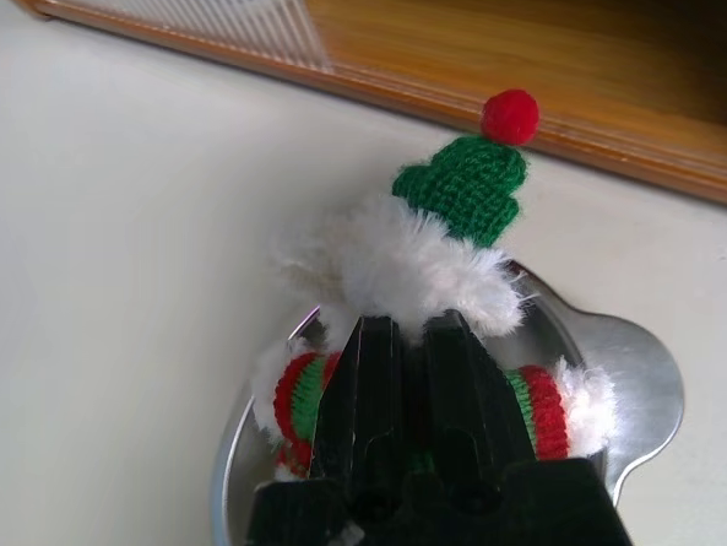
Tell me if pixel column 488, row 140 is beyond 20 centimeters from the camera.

nope

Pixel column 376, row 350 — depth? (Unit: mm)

The z-distance from the camera to pixel column 376, row 350 is 89 millimeters.

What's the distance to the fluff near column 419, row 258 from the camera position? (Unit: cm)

The fluff near column 419, row 258 sits 10.8 centimeters from the camera.

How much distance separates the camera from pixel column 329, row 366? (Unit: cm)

From the viewpoint of this photo, pixel column 329, row 366 is 10.6 centimeters away.

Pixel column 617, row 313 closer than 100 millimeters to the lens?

nope

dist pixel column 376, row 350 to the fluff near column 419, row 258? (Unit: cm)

The 3D distance between pixel column 376, row 350 and the fluff near column 419, row 258 comes to 2.8 centimeters.

